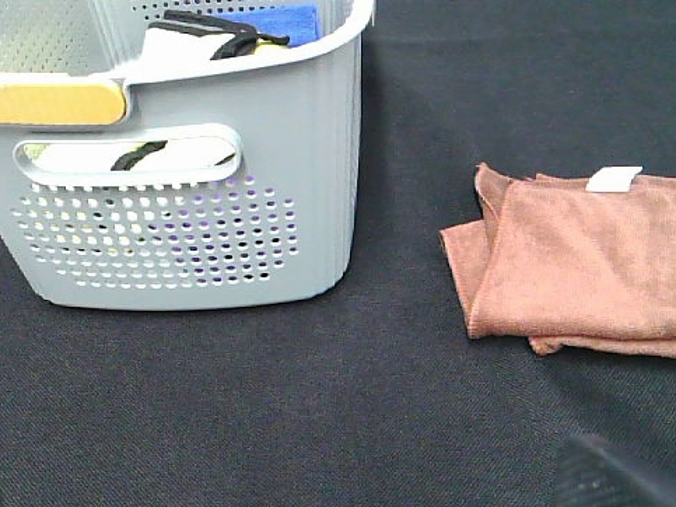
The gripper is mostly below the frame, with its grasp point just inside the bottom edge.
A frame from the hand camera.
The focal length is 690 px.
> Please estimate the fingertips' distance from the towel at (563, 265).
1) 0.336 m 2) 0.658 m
1
